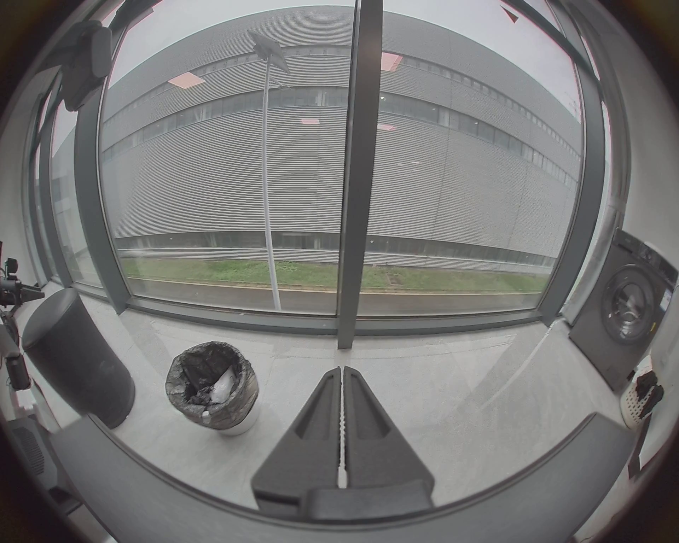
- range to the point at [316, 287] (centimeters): 81.4
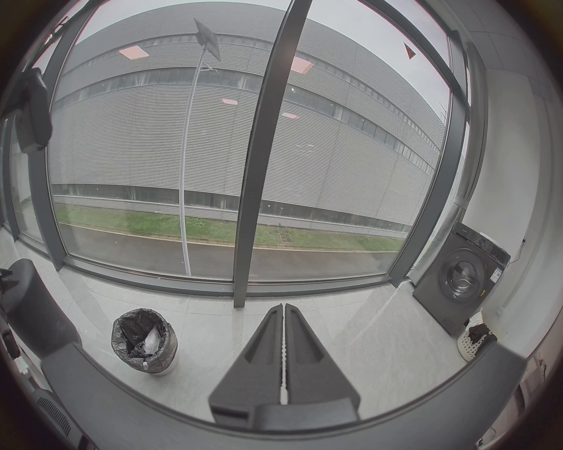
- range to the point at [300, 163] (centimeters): 67.4
